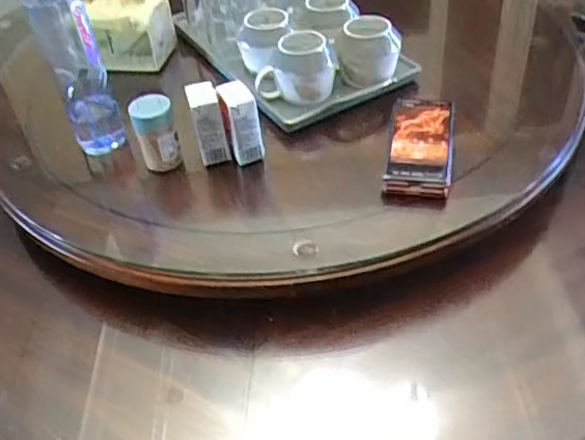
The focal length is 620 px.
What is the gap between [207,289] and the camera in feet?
2.169

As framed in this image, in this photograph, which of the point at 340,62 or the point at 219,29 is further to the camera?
the point at 219,29

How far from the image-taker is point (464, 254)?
701 mm

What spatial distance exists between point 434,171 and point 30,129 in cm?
52.9

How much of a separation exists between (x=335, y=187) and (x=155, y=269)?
324 mm

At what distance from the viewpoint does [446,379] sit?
649mm

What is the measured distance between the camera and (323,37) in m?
0.805

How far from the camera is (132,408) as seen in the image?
62.9cm

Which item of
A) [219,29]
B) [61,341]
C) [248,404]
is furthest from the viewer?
[219,29]

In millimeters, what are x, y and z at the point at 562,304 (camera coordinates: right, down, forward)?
(303, 95, 699)

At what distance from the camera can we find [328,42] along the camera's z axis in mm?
818

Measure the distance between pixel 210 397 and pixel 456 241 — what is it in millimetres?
308

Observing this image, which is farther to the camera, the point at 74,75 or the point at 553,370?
the point at 74,75

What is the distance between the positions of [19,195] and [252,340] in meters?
0.340

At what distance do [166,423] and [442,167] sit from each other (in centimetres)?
40.0

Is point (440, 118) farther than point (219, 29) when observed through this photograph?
No

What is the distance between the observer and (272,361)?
2.173 ft

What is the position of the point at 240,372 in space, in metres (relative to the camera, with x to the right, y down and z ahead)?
(-0.055, 0.160, 0.656)

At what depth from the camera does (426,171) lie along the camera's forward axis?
693mm

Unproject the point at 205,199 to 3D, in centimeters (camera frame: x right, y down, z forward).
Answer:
(-11.0, -2.6, 79.6)

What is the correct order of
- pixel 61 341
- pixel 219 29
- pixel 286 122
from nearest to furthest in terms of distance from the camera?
pixel 61 341, pixel 286 122, pixel 219 29

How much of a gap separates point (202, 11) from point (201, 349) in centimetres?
56.0

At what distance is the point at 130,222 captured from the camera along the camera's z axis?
2.380ft
